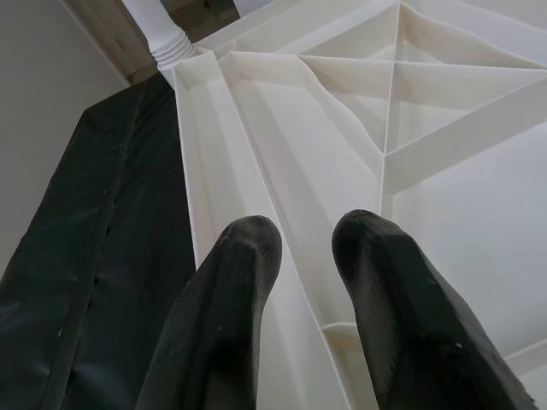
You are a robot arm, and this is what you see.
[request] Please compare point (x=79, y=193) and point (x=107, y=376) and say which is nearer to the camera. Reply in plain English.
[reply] Point (x=107, y=376), I think.
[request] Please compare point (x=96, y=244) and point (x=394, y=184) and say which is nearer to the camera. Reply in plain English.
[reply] Point (x=394, y=184), I think.
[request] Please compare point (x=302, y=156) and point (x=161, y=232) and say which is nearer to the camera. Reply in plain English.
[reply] Point (x=302, y=156), I think.
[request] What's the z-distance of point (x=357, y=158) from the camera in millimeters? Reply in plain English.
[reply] Point (x=357, y=158) sits about 186 mm away.
